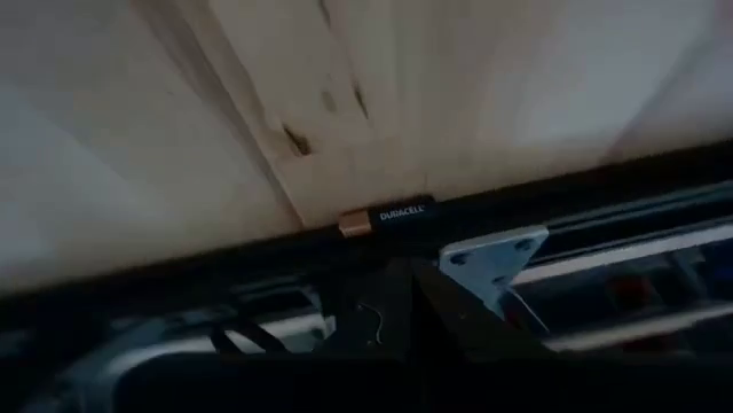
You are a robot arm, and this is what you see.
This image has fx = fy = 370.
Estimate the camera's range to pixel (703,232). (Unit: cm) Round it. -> The depth is 22 cm.
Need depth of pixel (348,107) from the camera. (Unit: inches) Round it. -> Somewhere near 4 in.
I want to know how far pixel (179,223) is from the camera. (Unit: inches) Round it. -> It's 6 in away.
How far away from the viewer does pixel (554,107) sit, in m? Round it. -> It's roughly 0.13 m from the lens.
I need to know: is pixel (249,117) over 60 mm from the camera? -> yep
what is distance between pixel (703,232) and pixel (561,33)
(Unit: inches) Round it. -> It's about 8 in.
